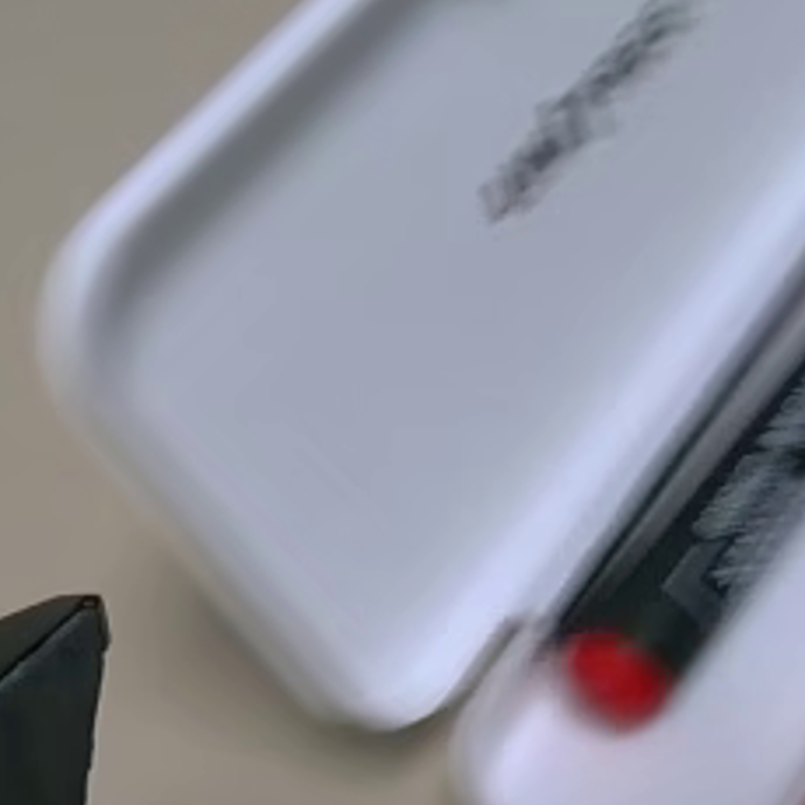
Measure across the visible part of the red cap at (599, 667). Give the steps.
Physical size ≈ 1.6 cm
Endpoints: (567, 643), (657, 710)
Size in the image = √((657 − 567)² + (710 − 643)²) = 112 px
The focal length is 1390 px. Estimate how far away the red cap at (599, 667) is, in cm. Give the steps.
Depth = focal length × physical size / size in the image = 1390 × 1.6 / 112 = 19.9 cm
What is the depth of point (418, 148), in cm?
19.2
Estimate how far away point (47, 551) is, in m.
0.242
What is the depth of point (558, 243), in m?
0.213
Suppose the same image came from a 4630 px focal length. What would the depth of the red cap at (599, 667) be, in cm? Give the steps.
Depth = focal length × physical size / size in the image = 4630 × 1.6 / 112 = 66.1 cm
